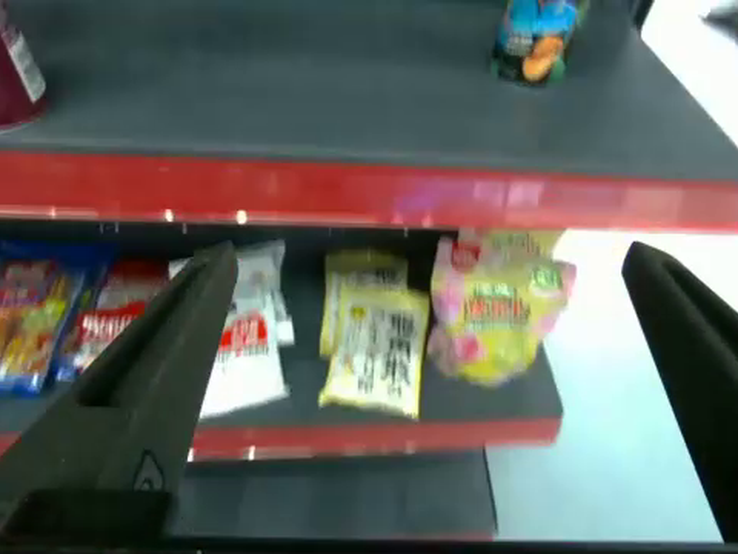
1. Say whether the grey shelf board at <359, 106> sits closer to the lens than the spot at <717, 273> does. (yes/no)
Yes
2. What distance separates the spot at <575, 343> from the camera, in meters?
1.523
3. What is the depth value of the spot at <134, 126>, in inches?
13.3
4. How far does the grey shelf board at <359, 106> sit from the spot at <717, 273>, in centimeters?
188.2
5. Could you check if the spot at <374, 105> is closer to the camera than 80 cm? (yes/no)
Yes
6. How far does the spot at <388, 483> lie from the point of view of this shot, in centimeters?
103.7
